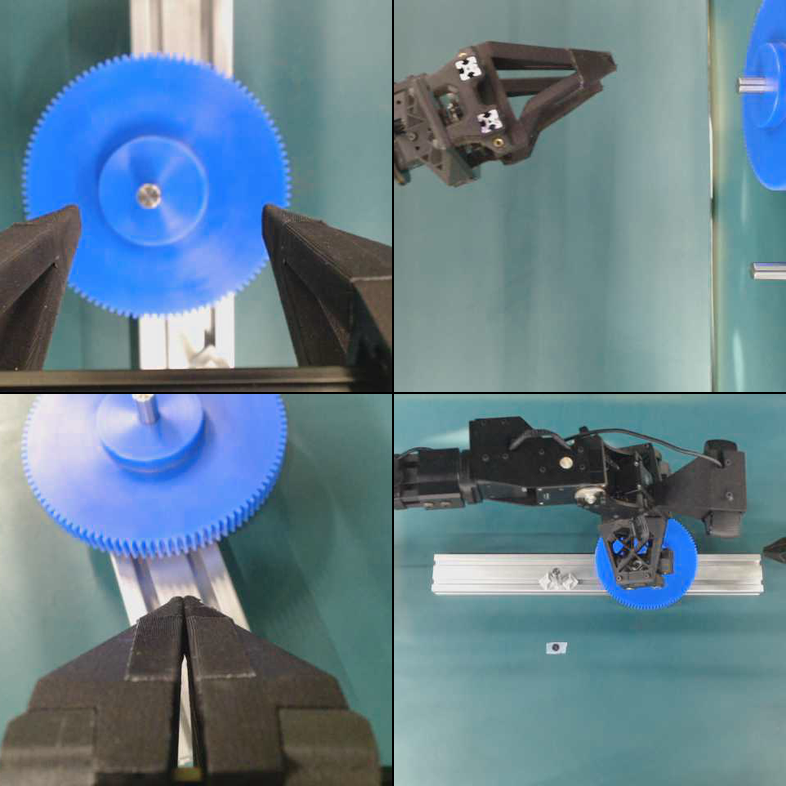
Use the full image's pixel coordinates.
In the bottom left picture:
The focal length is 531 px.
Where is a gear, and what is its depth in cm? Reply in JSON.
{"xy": [160, 485], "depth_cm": 28.4}
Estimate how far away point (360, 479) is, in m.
0.333
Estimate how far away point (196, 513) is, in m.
0.276
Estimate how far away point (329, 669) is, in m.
0.287
